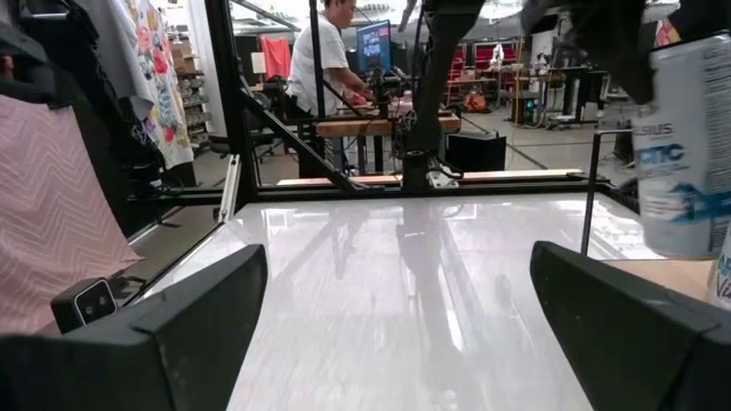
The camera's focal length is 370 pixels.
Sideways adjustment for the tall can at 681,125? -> 8.2 inches right.
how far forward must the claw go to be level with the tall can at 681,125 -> Approx. 6.5 inches.
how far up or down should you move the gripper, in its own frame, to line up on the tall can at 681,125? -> 0.7 inches up.
